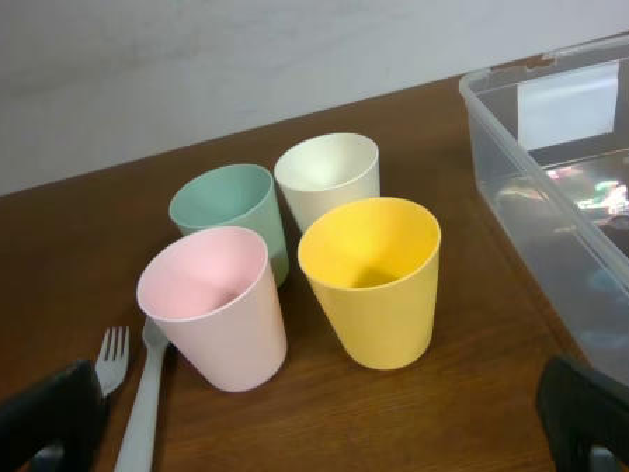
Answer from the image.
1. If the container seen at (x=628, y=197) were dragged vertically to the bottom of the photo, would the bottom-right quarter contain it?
Yes.
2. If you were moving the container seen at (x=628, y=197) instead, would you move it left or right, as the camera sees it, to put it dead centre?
Left.
